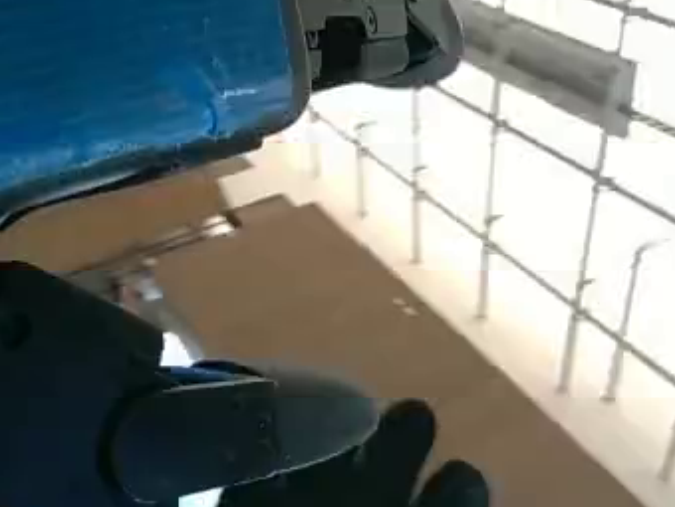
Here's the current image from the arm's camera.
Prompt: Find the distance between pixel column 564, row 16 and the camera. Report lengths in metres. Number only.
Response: 3.261

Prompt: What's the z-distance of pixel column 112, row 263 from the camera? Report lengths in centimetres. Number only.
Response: 361.6

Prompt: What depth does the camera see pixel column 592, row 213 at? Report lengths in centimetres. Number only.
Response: 329.4

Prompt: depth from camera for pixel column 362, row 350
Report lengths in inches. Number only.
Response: 127.1

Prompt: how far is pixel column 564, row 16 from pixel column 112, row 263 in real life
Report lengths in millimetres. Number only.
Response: 2223

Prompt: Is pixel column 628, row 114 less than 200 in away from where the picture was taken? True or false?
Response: true

